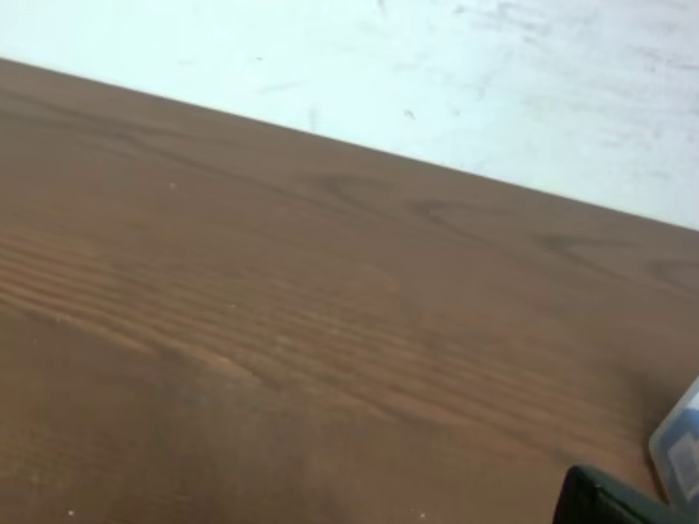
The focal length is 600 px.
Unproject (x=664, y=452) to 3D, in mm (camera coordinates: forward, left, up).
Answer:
(354, -171, -105)

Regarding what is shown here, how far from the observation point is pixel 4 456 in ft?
0.810

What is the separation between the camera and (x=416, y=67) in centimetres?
57.4

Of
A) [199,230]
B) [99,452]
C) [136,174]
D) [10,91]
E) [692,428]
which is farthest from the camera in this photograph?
[10,91]

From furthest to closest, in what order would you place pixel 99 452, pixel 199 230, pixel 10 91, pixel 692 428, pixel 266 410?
1. pixel 10 91
2. pixel 199 230
3. pixel 692 428
4. pixel 266 410
5. pixel 99 452

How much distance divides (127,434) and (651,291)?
1.403 feet

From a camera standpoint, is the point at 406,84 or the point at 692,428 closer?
the point at 692,428

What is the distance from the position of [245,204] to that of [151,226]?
84 millimetres

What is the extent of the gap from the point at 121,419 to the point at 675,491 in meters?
0.287

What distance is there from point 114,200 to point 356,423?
0.248m

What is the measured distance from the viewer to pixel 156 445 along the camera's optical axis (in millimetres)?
276

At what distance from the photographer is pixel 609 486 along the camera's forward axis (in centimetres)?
9.0

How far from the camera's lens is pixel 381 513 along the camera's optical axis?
28.2cm

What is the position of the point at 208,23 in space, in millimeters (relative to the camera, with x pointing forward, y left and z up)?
(561, 133, 225)

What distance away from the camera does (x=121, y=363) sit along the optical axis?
0.310 meters

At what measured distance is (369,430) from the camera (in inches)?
12.65

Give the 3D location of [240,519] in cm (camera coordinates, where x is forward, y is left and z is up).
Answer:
(25.8, 4.8, -11.4)

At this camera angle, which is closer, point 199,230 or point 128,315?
point 128,315

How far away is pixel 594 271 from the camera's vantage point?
0.526 metres

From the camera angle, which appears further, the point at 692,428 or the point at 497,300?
the point at 497,300

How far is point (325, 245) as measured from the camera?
455 mm

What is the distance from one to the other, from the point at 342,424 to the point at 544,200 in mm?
381

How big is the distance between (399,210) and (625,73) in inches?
9.15
